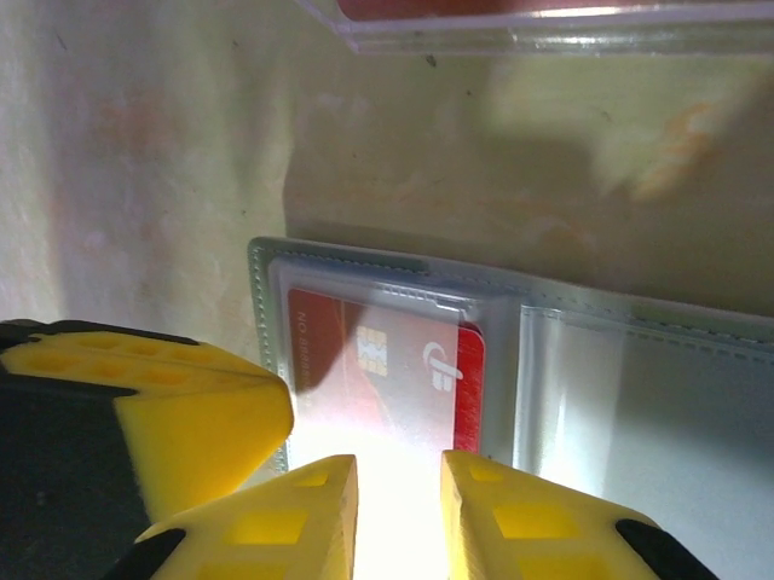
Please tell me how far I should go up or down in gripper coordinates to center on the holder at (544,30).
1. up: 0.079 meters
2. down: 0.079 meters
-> 1
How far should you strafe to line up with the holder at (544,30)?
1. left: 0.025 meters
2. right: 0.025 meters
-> 2
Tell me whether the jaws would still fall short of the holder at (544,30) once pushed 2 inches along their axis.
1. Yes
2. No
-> 2
